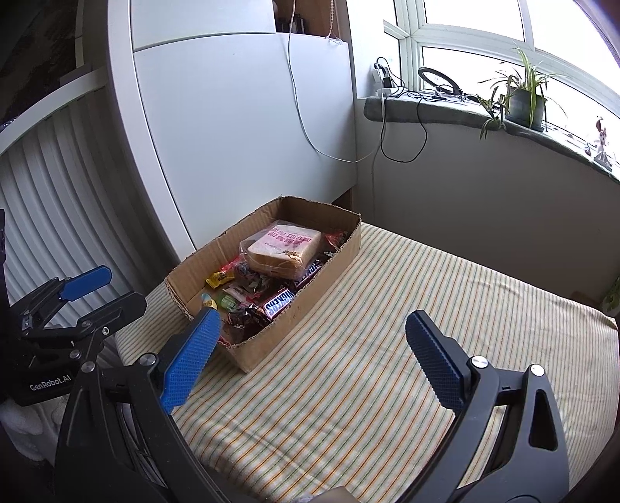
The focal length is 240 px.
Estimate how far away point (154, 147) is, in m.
0.294
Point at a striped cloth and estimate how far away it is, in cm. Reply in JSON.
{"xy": [341, 406], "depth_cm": 19.9}
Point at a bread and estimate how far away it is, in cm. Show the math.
Position in the image: (283, 254)
Endpoints: (253, 243), (313, 257)
Size in pixels = √((313 − 253)² + (257 − 243)²) = 62 px
Real size ≈ 8.3 cm
Distance from the camera = focal length × real size / size in pixels = 240 × 8.3 / 62 = 32.1 cm
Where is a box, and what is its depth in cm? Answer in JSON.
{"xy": [186, 287], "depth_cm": 31.2}
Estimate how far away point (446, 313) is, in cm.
26.5
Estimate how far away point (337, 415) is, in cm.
19.1
